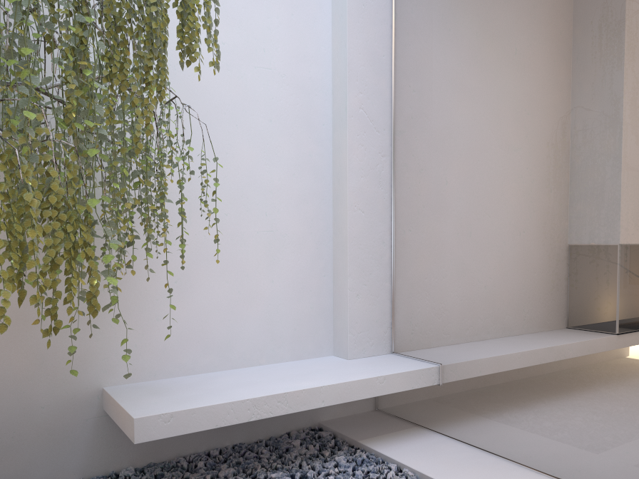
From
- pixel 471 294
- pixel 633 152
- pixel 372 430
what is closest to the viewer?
pixel 633 152

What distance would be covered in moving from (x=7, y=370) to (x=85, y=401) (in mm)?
333

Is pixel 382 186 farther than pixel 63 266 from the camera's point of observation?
Yes

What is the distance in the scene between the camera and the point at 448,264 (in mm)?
3143

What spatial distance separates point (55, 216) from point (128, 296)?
62.2 inches

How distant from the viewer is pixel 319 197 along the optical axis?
3.67m

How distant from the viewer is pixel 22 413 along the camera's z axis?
308cm

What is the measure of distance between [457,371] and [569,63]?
1.62 meters

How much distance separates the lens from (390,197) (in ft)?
12.0

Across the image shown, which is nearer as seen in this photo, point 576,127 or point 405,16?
point 576,127

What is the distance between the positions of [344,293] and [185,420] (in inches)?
47.3

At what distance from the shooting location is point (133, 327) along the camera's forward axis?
10.7 ft

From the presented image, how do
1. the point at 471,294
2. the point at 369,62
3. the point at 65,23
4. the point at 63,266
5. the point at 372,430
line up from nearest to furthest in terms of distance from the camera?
the point at 65,23
the point at 471,294
the point at 63,266
the point at 372,430
the point at 369,62

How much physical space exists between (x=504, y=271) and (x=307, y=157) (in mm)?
1424

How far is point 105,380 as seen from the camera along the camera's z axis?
3.21 m

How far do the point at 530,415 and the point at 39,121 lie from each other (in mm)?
2090

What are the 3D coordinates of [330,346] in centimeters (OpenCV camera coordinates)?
(7, 64, 369)

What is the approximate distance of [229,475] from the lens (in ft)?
9.84

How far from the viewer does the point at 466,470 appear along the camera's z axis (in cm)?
264

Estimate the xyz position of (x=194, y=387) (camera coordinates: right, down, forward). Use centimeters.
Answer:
(-55, 70, 307)

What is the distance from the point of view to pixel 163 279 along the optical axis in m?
3.32

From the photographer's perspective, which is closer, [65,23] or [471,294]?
[65,23]

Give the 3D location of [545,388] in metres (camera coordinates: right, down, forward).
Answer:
(0.98, 0.66, 2.48)
